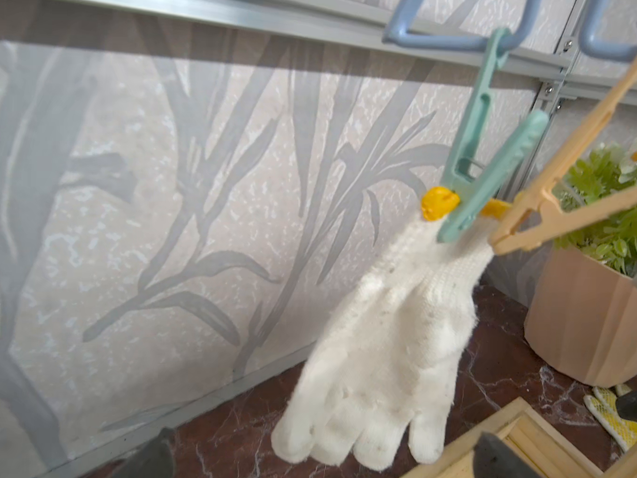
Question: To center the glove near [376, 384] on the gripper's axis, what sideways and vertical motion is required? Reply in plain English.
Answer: Aligning the claw with the glove near [376, 384] in the gripper's frame takes 0.034 m right and 0.063 m down.

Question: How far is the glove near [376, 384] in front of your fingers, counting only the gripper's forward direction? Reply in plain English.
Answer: In the pointing direction, the distance still to close between the jaws and the glove near [376, 384] is 0.088 m.

